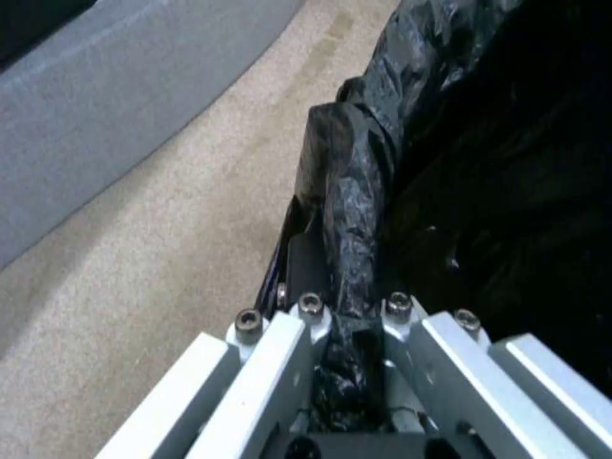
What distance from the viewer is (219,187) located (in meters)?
0.522

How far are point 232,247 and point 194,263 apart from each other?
0.058 meters

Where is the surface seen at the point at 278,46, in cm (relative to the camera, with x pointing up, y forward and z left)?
(30.7, 69.0, 5.9)

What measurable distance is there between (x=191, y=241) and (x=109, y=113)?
0.178 meters

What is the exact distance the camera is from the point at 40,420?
1.187ft

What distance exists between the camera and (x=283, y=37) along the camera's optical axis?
2.310ft

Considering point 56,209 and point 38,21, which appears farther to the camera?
point 56,209

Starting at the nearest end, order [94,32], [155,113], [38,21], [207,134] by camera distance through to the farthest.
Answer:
[38,21] < [94,32] < [155,113] < [207,134]

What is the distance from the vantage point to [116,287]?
43.5 cm

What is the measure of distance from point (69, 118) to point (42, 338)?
216 millimetres

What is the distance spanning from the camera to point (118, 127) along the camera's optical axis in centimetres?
46.2

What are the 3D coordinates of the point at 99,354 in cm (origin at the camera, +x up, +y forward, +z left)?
(-12.0, 39.7, 26.5)

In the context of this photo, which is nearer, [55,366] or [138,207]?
[55,366]

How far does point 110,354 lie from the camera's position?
39.8 centimetres

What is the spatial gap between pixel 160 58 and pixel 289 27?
1.160ft

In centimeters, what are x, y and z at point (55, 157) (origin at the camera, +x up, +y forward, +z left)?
(7.3, 40.9, 33.2)

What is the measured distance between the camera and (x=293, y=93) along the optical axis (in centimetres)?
63.3

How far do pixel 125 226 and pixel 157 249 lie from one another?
6.2 centimetres

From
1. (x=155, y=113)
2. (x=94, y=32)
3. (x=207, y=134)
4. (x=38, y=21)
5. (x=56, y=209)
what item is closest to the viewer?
(x=38, y=21)

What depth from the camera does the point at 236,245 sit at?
479 mm

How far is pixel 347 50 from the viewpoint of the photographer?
707mm

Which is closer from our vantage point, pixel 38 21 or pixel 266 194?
pixel 38 21

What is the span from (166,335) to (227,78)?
0.377 metres
